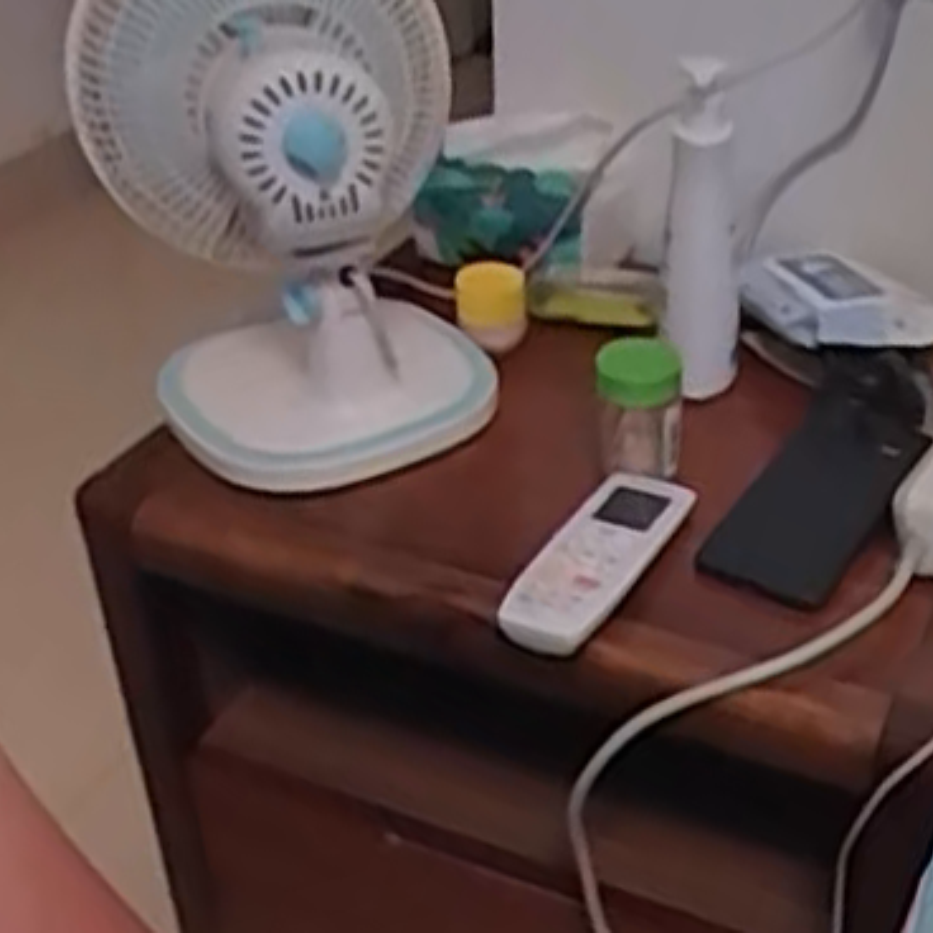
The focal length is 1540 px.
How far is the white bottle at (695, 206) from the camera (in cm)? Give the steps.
Opposite edges: (700, 55), (700, 400)
Physical size parallel to the image plane ~ 21.1 cm
Size in the image = 400 - 55 = 345 px
Depth = focal length * physical size / size in the image = 1540 * 21.1 / 345 = 94.2 cm
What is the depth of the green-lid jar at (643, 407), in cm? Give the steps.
Opposite edges: (638, 336), (641, 475)
Physical size parallel to the image plane ~ 8.0 cm
Size in the image = sqrt((641 - 638)**2 + (475 - 336)**2) = 139 px
Depth = focal length * physical size / size in the image = 1540 * 8.0 / 139 = 88.6 cm
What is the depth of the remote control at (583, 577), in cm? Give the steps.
Opposite edges: (665, 480), (519, 646)
Physical size parallel to the image plane ~ 11.6 cm
Size in the image = sqrt((665 - 519)**2 + (646 - 480)**2) = 221 px
Depth = focal length * physical size / size in the image = 1540 * 11.6 / 221 = 80.8 cm
